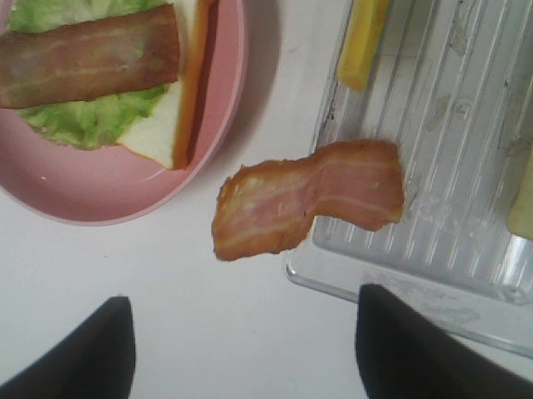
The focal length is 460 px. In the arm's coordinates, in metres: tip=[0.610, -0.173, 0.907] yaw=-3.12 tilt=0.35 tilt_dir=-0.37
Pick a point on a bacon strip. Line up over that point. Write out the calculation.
Bacon strip: pixel (350, 180)
Spot straight below the gripper: (300, 225)
Error right in the image ≈ 0.018 m
Error up in the image ≈ 0.014 m
Image right, in the arm's axes = (cos(yaw), sin(yaw)) = (cos(-3.12), sin(-3.12)) = (-1.000, -0.022)
Image up, in the arm's axes = (-sin(yaw), cos(yaw)) = (0.022, -1.000)
Move = error right · image right + error up · image up = 0.018 · (-1.000, -0.022) + 0.014 · (0.022, -1.000) = (-0.018, -0.014) m
New position = tip + move = (0.610, -0.173) + (-0.018, -0.014) = (0.592, -0.187) m
Distance to move = √((-0.018)² + (-0.014)²) = 0.023 m
Lined up before moving (within 0.02 m)? 0.023 ≥ 0.02, so no
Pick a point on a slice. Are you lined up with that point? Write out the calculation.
Slice: pixel (158, 137)
Spot straight below the gripper: (300, 225)
Error right in the image ≈ -0.092 m
Error up in the image ≈ 0.033 m
Image right, in the arm's axes = (cos(yaw), sin(yaw)) = (cos(-3.12), sin(-3.12)) = (-1.000, -0.022)
Image up, in the arm's axes = (-sin(yaw), cos(yaw)) = (0.022, -1.000)
Move = error right · image right + error up · image up = -0.092 · (-1.000, -0.022) + 0.033 · (0.022, -1.000) = (0.093, -0.031) m
New position = tip + move = (0.610, -0.173) + (0.093, -0.031) = (0.703, -0.204) m
Distance to move = √(0.093² + (-0.031)²) = 0.098 m
Lined up (within 0.02 m)? 0.098 ≥ 0.02, so no
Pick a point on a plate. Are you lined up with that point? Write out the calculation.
Plate: pixel (107, 185)
Spot straight below the gripper: (300, 225)
Error right in the image ≈ -0.138 m
Error up in the image ≈ -0.002 m
Image right, in the arm's axes = (cos(yaw), sin(yaw)) = (cos(-3.12), sin(-3.12)) = (-1.000, -0.022)
Image up, in the arm's axes = (-sin(yaw), cos(yaw)) = (0.022, -1.000)
Move = error right · image right + error up · image up = -0.138 · (-1.000, -0.022) + (-0.002) · (0.022, -1.000) = (0.138, 0.005) m
New position = tip + move = (0.610, -0.173) + (0.138, 0.005) = (0.748, -0.168) m
Distance to move = √(0.138² + 0.005²) = 0.138 m
Lined up (within 0.02 m)? 0.138 ≥ 0.02, so no
